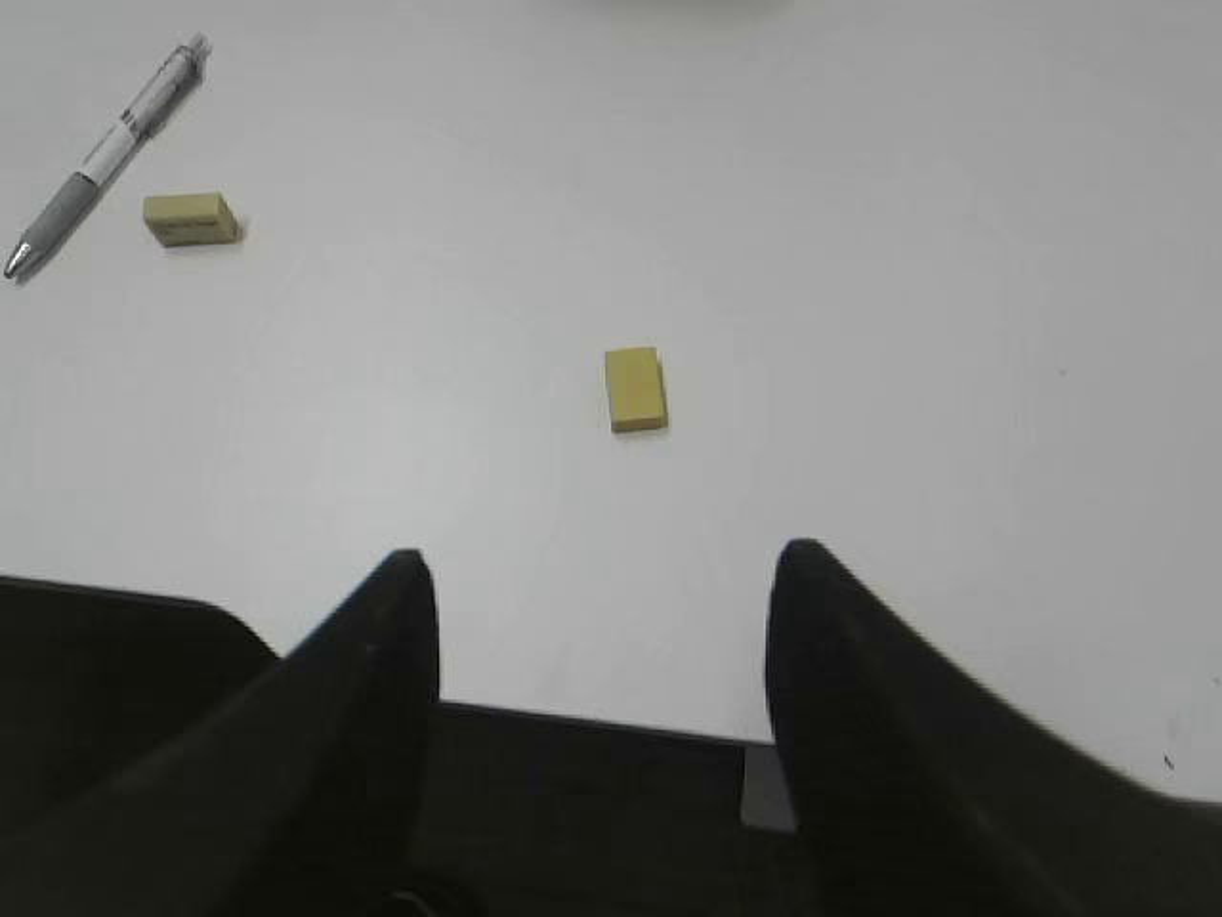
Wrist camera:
Quick one: is the eraser near (x=634, y=371) under 0.97 cm wide? Answer yes or no. No.
Compute the real length of the eraser near (x=634, y=371). Tip to tip, the eraser near (x=634, y=371) measures about 3.3 cm.
Measure the straight-line distance from the eraser near (x=634, y=371) to the grey pen near (x=180, y=71). The 3D distance between the eraser near (x=634, y=371) and the grey pen near (x=180, y=71) comes to 26.4 cm.
